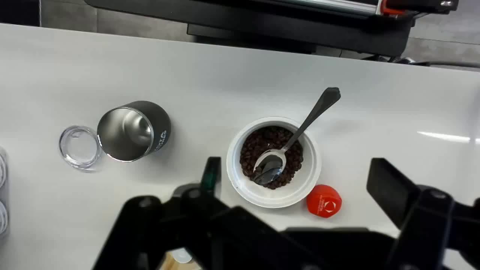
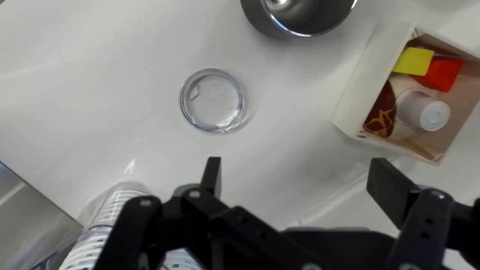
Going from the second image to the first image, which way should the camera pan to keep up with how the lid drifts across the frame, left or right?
Left
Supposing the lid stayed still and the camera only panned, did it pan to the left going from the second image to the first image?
No
